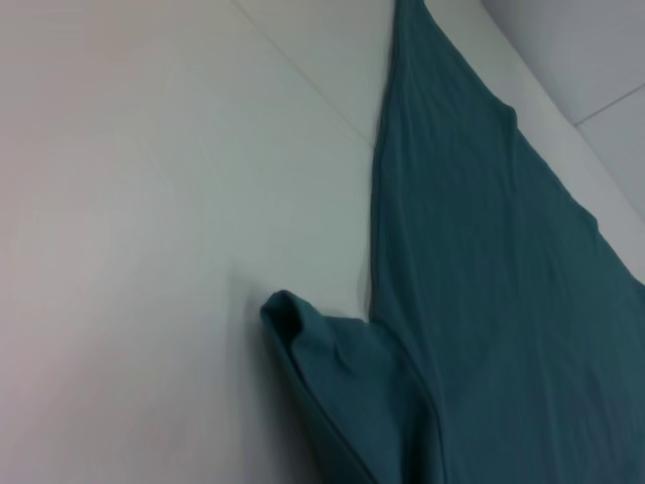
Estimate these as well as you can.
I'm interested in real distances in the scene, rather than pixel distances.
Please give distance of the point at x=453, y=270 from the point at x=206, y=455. 23.2 cm
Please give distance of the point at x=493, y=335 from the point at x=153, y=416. 25.3 cm
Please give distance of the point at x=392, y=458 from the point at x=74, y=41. 19.6 cm
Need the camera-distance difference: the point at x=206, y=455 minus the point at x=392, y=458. -6.2 cm
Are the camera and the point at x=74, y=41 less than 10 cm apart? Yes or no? No
